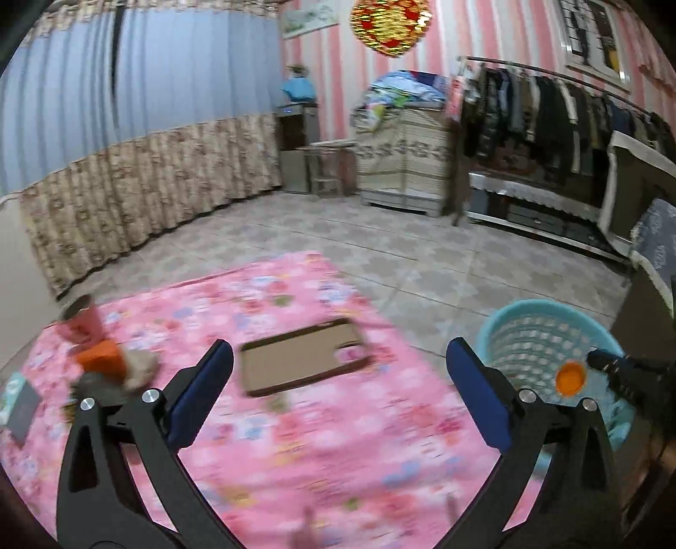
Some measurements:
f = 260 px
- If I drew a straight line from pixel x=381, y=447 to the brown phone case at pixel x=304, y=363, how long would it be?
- 0.125m
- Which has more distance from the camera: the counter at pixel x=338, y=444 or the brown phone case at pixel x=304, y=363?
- the brown phone case
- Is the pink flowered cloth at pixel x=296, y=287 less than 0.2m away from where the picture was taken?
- no
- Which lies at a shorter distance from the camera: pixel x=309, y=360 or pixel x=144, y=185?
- pixel x=309, y=360
